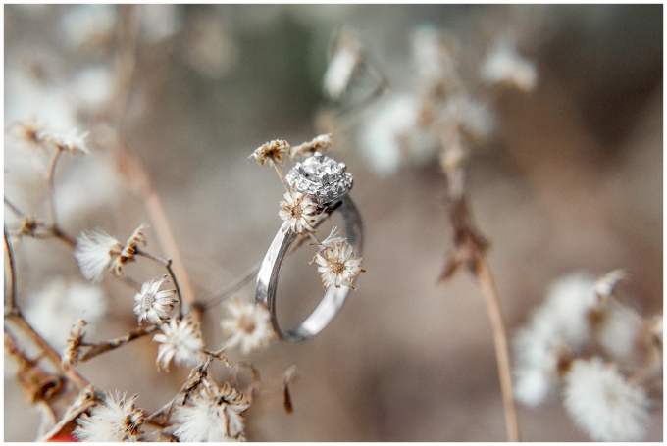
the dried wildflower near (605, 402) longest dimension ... 15 mm.
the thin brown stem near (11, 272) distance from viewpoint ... 66 mm.
